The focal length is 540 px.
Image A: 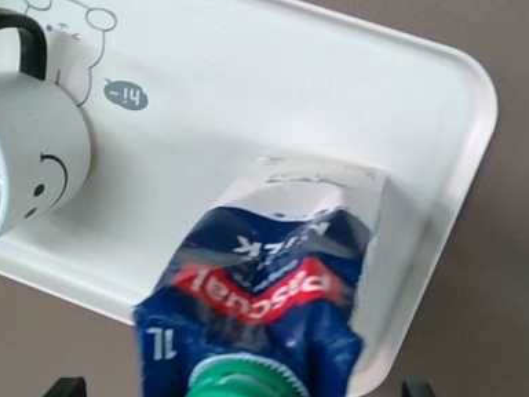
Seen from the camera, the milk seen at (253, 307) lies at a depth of 157 mm.
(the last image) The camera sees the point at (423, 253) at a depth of 304 mm.
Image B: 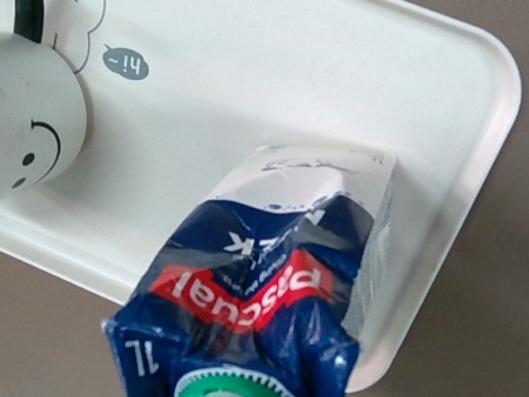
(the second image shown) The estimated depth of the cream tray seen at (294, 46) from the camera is 277 mm.
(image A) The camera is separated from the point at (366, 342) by 325 mm.
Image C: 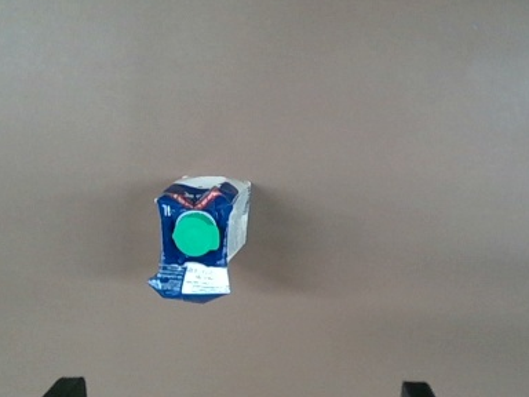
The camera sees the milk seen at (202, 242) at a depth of 396 mm.
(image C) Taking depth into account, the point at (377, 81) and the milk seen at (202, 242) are 288 mm apart.
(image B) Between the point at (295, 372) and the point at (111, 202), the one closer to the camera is the point at (295, 372).
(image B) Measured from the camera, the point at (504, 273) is 286 mm away.
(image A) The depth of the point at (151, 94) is 316 mm.
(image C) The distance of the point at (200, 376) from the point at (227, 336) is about 60 mm.
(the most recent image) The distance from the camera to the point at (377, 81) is 569 mm.
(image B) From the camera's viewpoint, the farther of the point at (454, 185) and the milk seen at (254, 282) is the point at (454, 185).
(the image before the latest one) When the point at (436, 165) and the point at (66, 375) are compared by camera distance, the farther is the point at (66, 375).
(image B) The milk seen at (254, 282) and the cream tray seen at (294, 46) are 174 mm apart.
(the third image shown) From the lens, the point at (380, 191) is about 584 mm away.
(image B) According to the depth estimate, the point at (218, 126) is 299 mm from the camera.
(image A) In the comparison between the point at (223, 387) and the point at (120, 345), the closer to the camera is the point at (223, 387).
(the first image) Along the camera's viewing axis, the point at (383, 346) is 322 mm out.
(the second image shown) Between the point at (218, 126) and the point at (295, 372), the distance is 205 mm.
